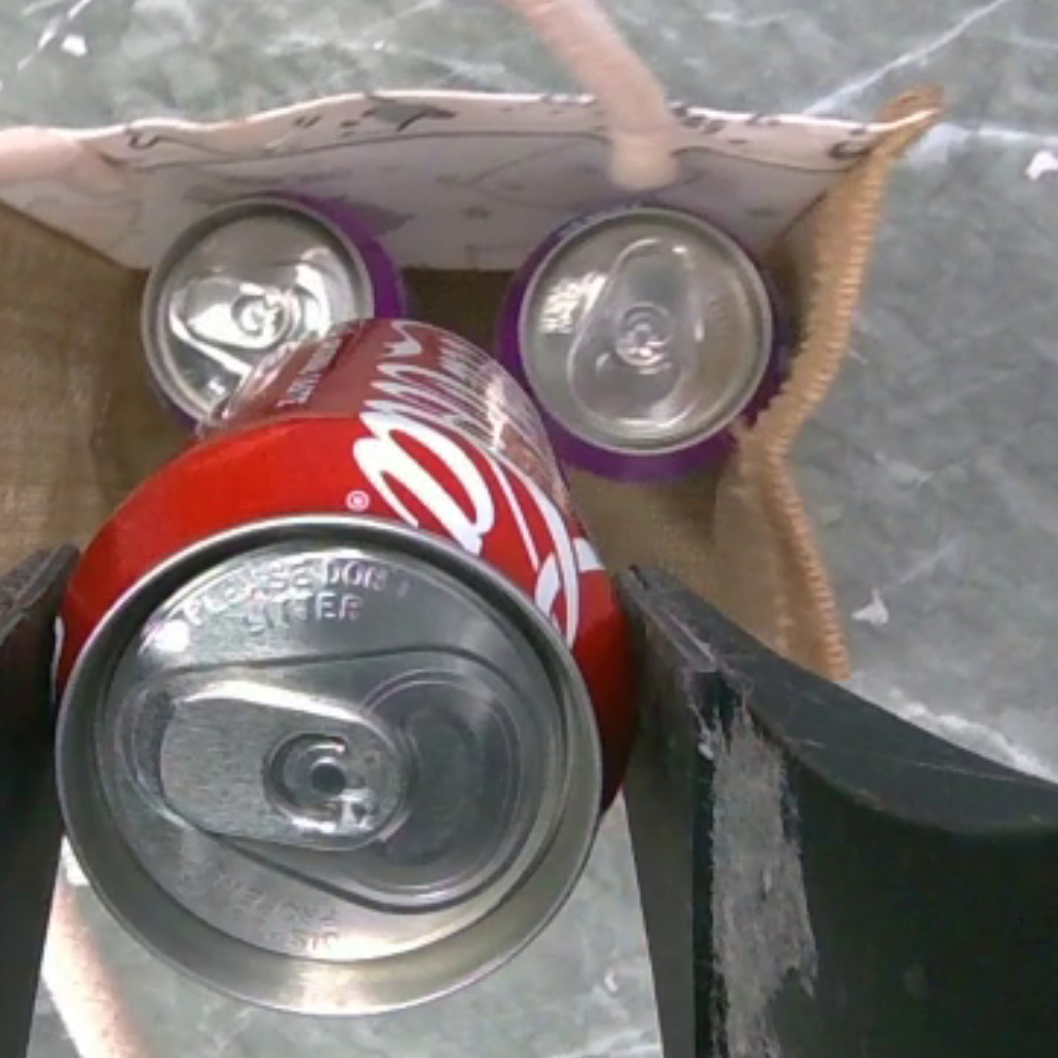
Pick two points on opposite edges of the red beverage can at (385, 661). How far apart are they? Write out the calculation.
True size ~ 6.1 cm
Endpoints: (63, 802), (601, 567)
Apparent size = sqrt((601 - 63)**2 + (802 - 567)**2) = 587 px
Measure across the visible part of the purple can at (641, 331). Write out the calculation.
True size ~ 6.1 cm
Endpoints: (574, 220), (717, 457)
Apparent size = sqrt((717 - 574)**2 + (457 - 220)**2) = 277 px
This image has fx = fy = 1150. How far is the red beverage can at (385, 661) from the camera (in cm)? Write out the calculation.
Distance from the camera = focal length * true size / apparent size = 1150 * 6.1 / 587 = 12.0 cm
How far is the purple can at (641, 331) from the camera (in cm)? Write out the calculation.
Distance from the camera = focal length * true size / apparent size = 1150 * 6.1 / 277 = 25.3 cm
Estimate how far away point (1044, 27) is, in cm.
35.3
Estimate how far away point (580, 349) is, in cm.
25.3
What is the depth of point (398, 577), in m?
0.111
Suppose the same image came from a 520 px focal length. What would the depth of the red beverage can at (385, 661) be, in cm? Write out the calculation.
Distance from the camera = focal length * true size / apparent size = 520 * 6.1 / 587 = 5.4 cm
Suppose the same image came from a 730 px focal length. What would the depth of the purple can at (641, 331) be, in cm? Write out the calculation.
Distance from the camera = focal length * true size / apparent size = 730 * 6.1 / 277 = 16.1 cm
